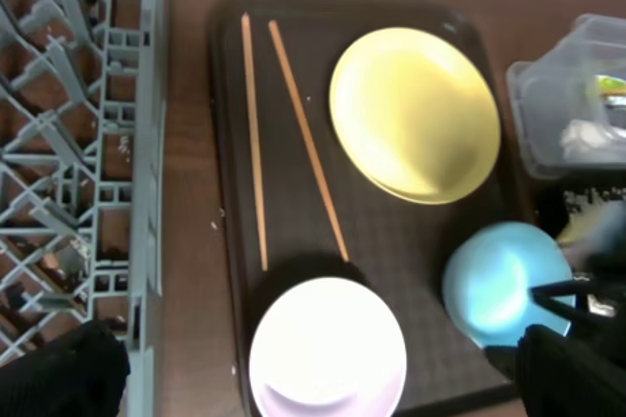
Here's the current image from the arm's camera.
Prompt: In 3D, how far are the fingertips from the white bowl at (328,352)?
Response: 11.3 in

